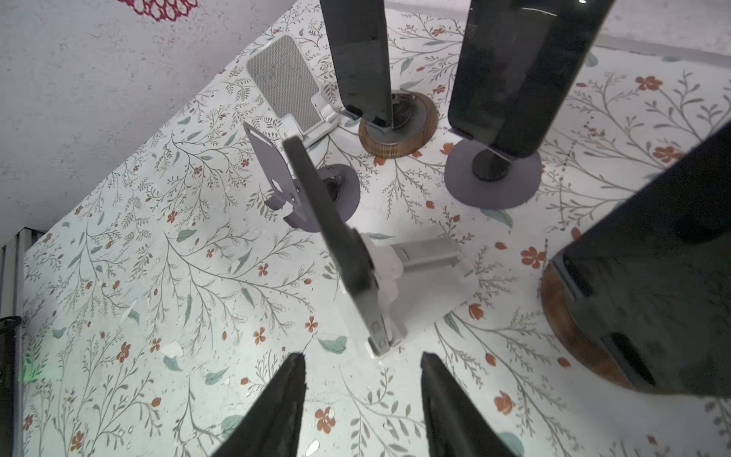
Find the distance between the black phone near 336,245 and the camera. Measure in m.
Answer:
0.075 meters
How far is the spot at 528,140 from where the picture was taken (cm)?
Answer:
17.0 centimeters
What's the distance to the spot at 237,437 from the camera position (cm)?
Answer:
5.9 centimeters
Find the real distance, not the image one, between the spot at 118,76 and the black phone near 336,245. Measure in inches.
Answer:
25.6 inches
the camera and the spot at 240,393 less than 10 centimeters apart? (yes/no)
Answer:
no
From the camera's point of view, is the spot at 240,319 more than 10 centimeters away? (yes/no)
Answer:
yes
